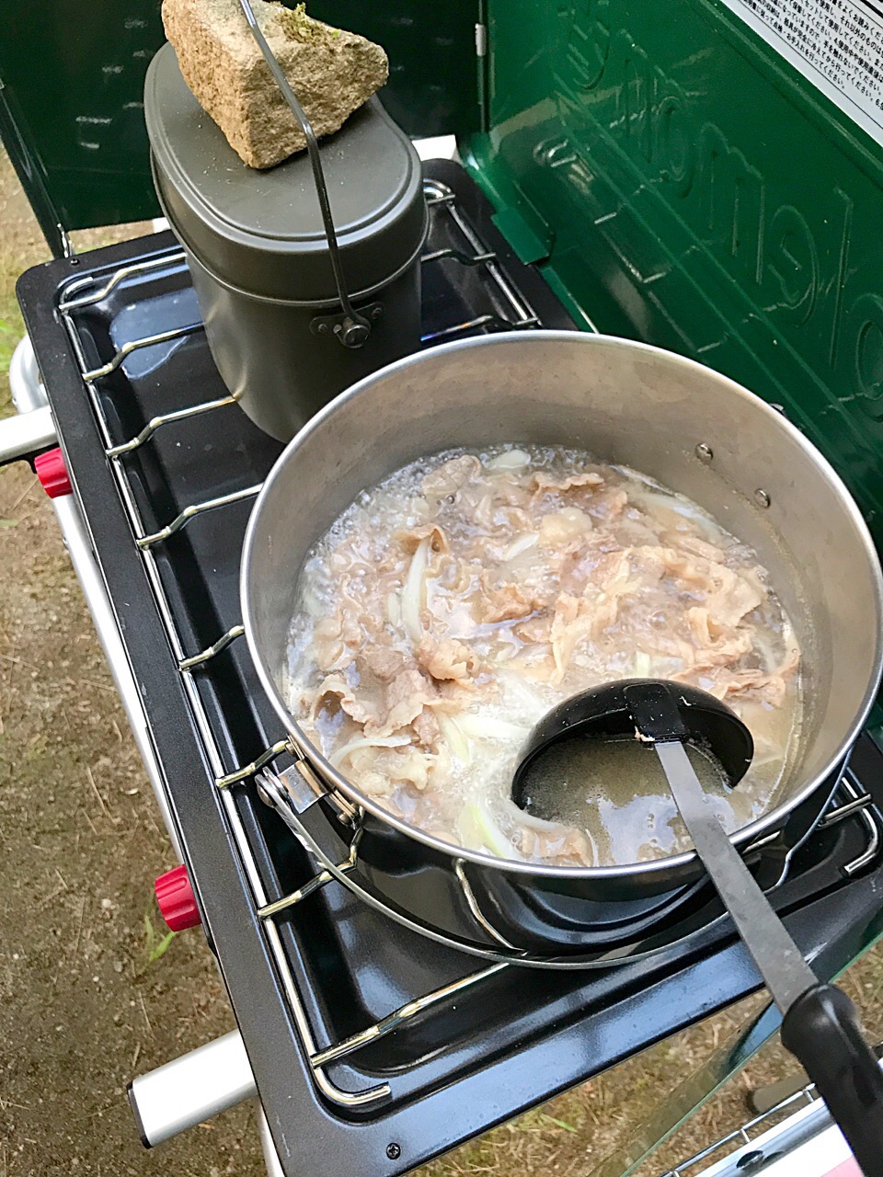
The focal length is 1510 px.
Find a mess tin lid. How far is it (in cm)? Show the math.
Position in the image: (284, 198)
Endpoints: (152, 154), (420, 243)
Apparent span = √((420 − 152)² + (243 − 154)²) = 282 px
Real span ≈ 15.0 cm
Depth = focal length × real span ÷ apparent span = 1510 × 15.0 ÷ 282 = 80.3 cm
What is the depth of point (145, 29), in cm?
96.5
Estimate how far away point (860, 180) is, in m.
0.715
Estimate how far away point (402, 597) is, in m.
0.825
